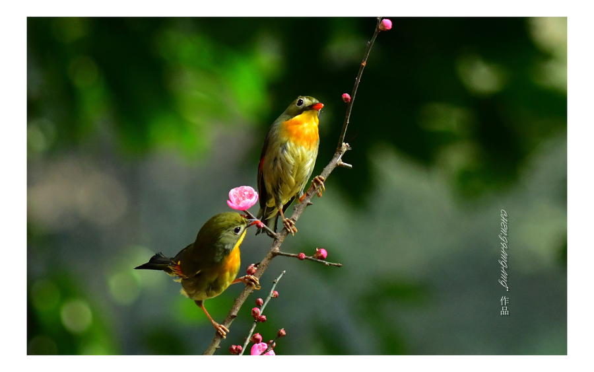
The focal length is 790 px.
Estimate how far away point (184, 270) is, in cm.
66.8
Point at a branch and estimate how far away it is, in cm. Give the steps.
Pixel: (301, 205)
Edge pixels: (212, 353), (381, 20)
Apparent size = sqrt((381 - 212)^2 + (353 - 20)^2) = 373 px
Actual size ≈ 30.4 cm
Depth = focal length * actual size / apparent size = 790 * 30.4 / 373 = 64.4 cm
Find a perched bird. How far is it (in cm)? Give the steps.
Pixel: (288, 160)
Edge pixels: (269, 226), (306, 96)
Apparent size = sqrt((306 - 269)^2 + (226 - 96)^2) = 135 px
Actual size ≈ 13.4 cm
Depth = focal length * actual size / apparent size = 790 * 13.4 / 135 = 78.4 cm
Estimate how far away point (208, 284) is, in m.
0.674
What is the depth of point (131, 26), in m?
1.164
